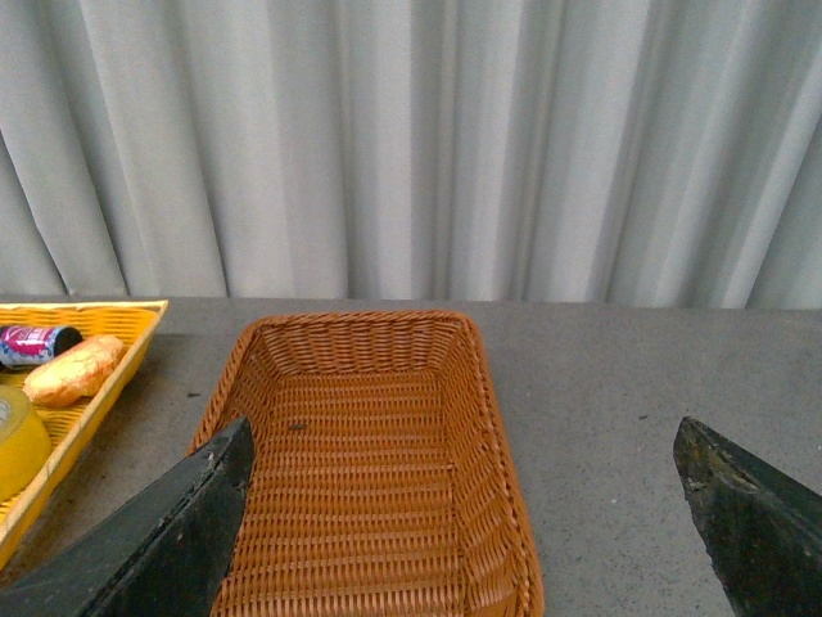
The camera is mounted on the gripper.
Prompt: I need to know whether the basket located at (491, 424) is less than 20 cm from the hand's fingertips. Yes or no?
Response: No.

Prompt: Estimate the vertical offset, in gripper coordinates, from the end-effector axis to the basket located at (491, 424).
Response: 20.7 cm down.

